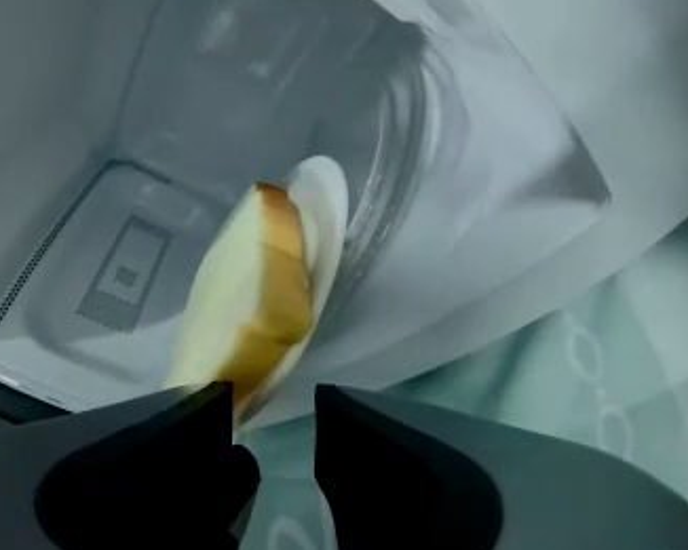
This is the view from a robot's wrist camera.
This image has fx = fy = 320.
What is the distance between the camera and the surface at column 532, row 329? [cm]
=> 11.6 centimetres
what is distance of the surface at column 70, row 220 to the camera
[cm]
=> 23.6 centimetres
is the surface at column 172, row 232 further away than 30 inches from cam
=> no
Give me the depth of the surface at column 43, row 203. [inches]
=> 8.0 inches
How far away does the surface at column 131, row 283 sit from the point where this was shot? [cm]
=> 27.0 centimetres
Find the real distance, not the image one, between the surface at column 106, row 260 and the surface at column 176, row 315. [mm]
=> 90 millimetres
